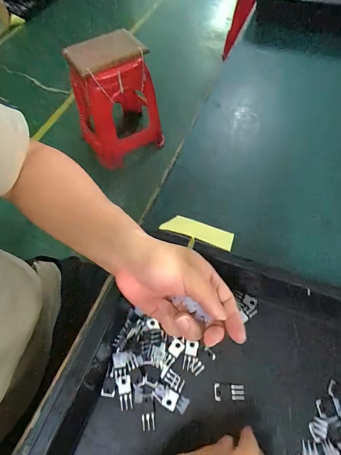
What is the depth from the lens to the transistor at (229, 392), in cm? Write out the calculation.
Edge pixels: (213, 392), (245, 392)
Real size parallel to the image plane ≈ 3.7 cm
Size in pixels = 245 - 213 = 32 px
Focal length ≈ 270 px
Depth = focal length · real size / size in pixels = 270 · 3.7 / 32 = 31.2 cm
